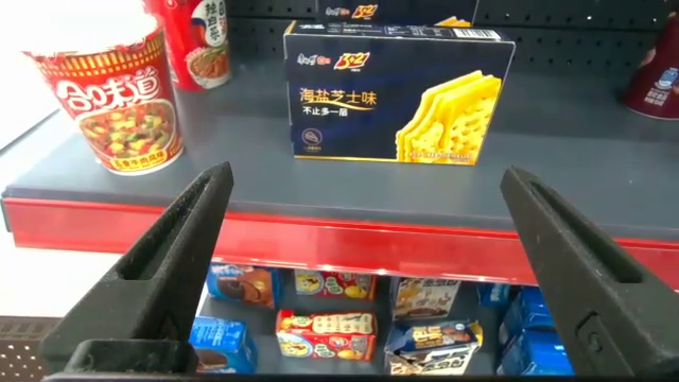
[request] how far away is the dark blue cardboard cracker box located at (398, 94) from the camera in this shot
[reply] It's about 24.8cm away.
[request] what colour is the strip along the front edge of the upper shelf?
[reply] the strip is red.
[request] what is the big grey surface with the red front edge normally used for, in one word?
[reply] storage
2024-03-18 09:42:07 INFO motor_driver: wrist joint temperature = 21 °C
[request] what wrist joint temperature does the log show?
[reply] 21 °c
[request] How far is point (341, 48) from where the picture was taken?
[reply] Looks like 22.8cm.
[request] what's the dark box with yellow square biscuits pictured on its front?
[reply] it's a box of crackers.
